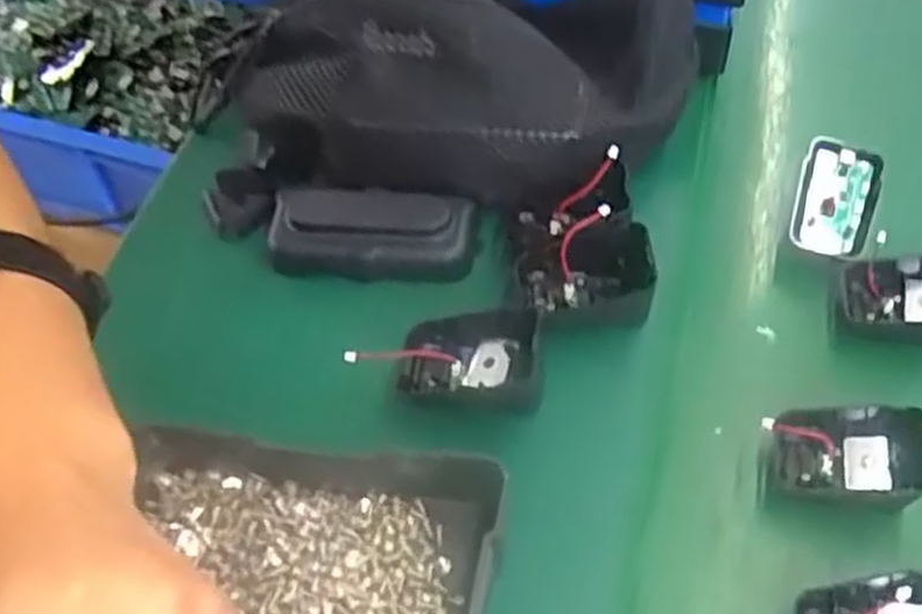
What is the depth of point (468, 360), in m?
0.42
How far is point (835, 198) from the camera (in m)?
0.52
